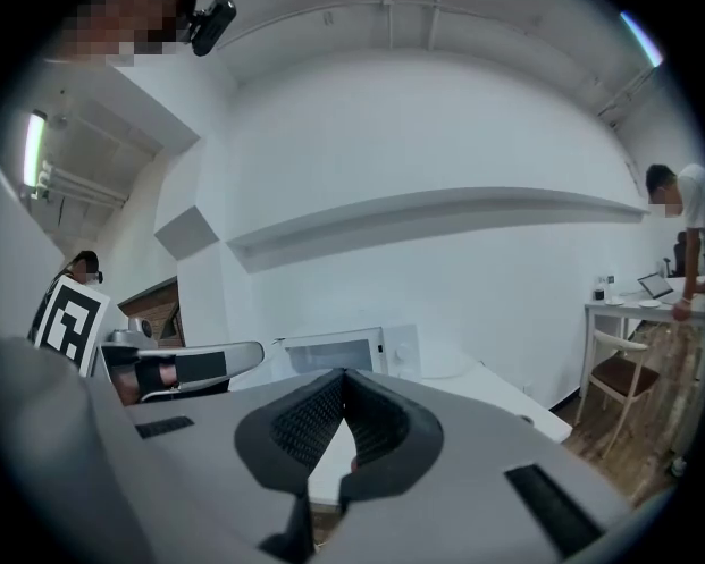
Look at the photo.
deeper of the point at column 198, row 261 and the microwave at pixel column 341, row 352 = The point at column 198, row 261.
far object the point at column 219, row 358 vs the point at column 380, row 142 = The point at column 380, row 142.
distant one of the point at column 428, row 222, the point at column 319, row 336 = The point at column 428, row 222.
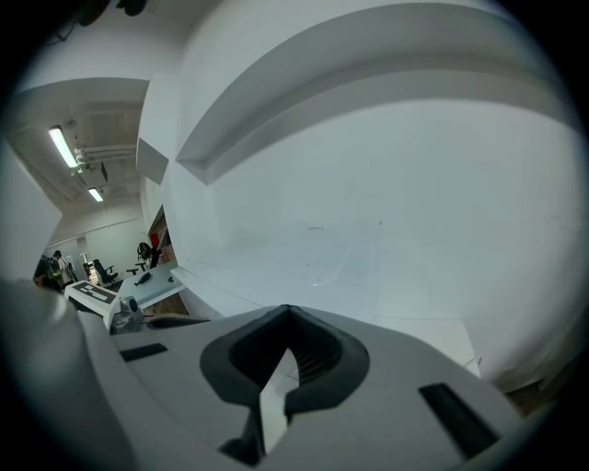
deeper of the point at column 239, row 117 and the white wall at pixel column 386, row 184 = The point at column 239, row 117.
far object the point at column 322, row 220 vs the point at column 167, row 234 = The point at column 167, row 234.
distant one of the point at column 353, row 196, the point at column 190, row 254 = The point at column 190, row 254.
